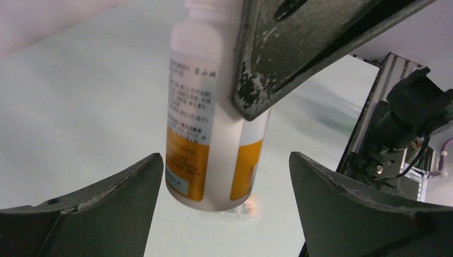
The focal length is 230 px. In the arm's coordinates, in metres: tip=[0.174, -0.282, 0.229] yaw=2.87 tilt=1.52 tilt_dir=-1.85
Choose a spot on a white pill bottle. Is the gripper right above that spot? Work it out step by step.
White pill bottle: pixel (214, 140)
Going straight down, the gripper lands at: (225, 158)
Error right in the picture: about -0.008 m
Error up in the picture: about -0.021 m, after correcting for the viewing angle (in raw pixels, the point is above the landing spot)
Picture right, in the arm's axes = (cos(yaw), sin(yaw)) = (cos(2.87), sin(2.87)) = (-0.963, 0.268)
Picture up, in the arm's axes = (-sin(yaw), cos(yaw)) = (-0.268, -0.963)
Move = error right * picture right + error up * picture up = -0.008 * (-0.963, 0.268) + (-0.021) * (-0.268, -0.963) = (0.013, 0.018) m
New position = tip + move = (0.174, -0.282) + (0.013, 0.018) = (0.187, -0.264) m
Distance to move = sqrt(0.013^2 + 0.018^2) = 0.022 m
Lined up (within 0.02 m)? 0.022 >= 0.02, so no
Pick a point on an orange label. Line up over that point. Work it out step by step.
Orange label: pixel (249, 151)
Going straight down, the gripper lands at: (225, 158)
Error right in the picture: about 0.008 m
Error up in the picture: about -0.021 m, after correcting for the viewing angle (in raw pixels, the point is above the landing spot)
Picture right, in the arm's axes = (cos(yaw), sin(yaw)) = (cos(2.87), sin(2.87)) = (-0.963, 0.268)
Picture up, in the arm's axes = (-sin(yaw), cos(yaw)) = (-0.268, -0.963)
Move = error right * picture right + error up * picture up = 0.008 * (-0.963, 0.268) + (-0.021) * (-0.268, -0.963) = (-0.002, 0.022) m
New position = tip + move = (0.174, -0.282) + (-0.002, 0.022) = (0.172, -0.260) m
Distance to move = sqrt((-0.002)^2 + 0.022^2) = 0.022 m
Lined up to begin with (within 0.02 m)? 0.022 >= 0.02, so no
